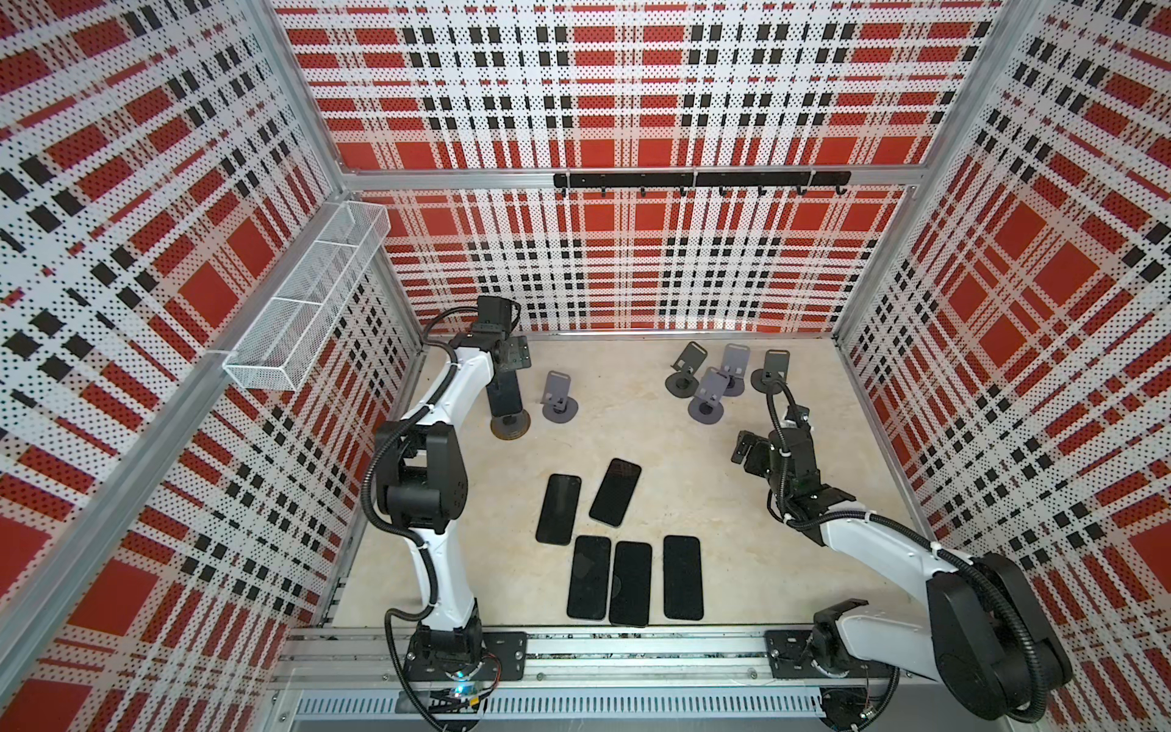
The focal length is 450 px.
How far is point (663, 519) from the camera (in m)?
0.91
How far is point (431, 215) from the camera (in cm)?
98.9
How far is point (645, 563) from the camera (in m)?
0.84
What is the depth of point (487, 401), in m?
0.98
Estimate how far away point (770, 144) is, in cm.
88.3
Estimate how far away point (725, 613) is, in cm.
79.5
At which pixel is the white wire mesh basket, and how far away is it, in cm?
(290, 332), 71.7 cm
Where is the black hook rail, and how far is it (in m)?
(720, 181), 0.899 m
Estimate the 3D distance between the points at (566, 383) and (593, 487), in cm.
23.7
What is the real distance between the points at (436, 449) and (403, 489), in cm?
7.1
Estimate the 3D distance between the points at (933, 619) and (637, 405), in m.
0.72
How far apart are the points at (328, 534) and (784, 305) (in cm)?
119.7
